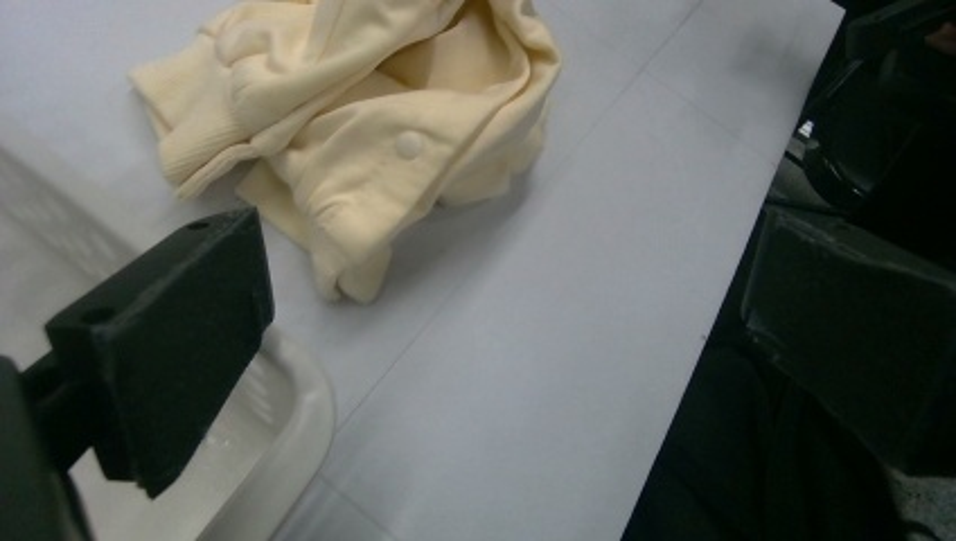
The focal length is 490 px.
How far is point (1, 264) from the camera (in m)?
0.167
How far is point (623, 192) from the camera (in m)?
0.266
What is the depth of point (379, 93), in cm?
18.6
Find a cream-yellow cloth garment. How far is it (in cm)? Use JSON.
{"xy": [359, 140], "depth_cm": 16.8}
